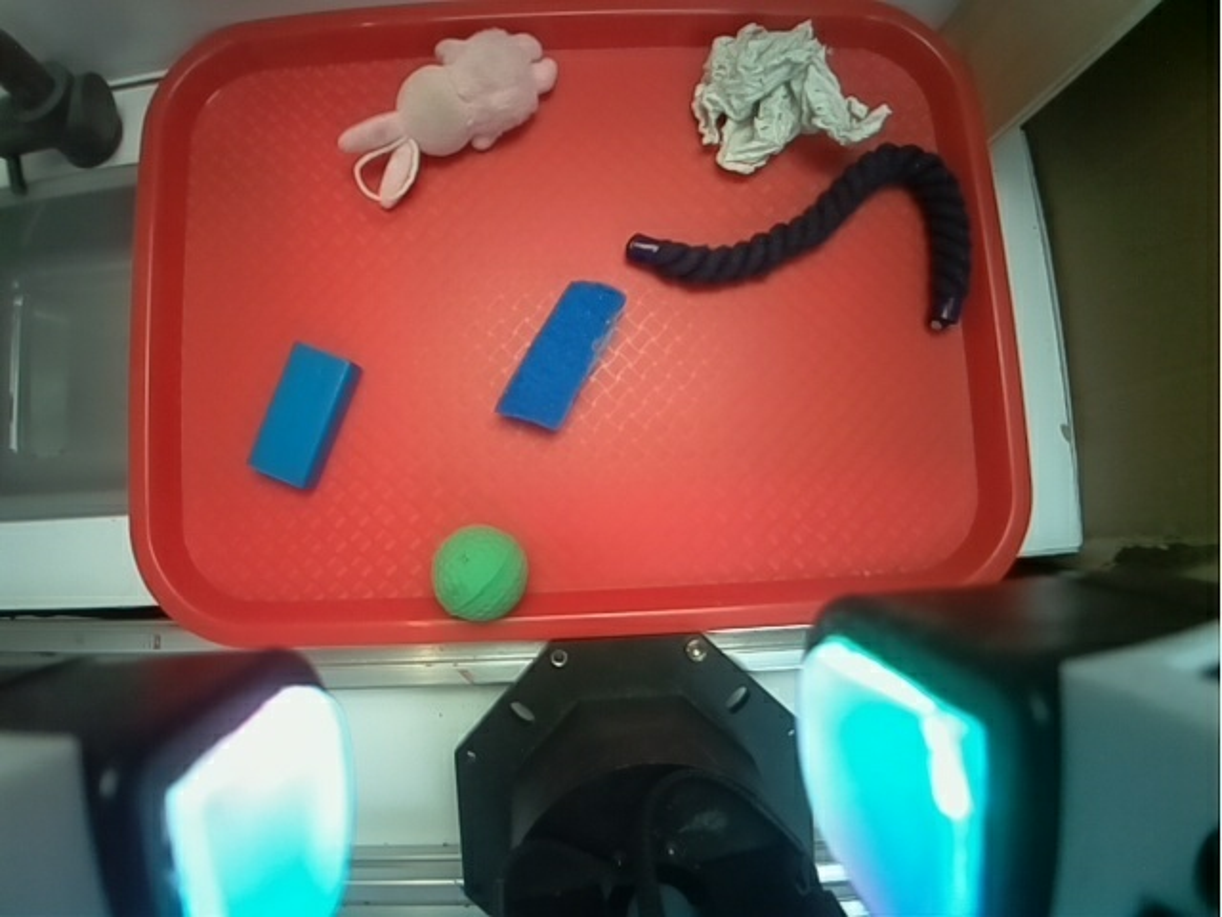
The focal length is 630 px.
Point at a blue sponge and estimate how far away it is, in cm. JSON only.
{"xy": [558, 363], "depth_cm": 28.2}
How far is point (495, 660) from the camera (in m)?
0.290
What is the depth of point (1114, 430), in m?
0.290
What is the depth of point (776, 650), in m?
0.292
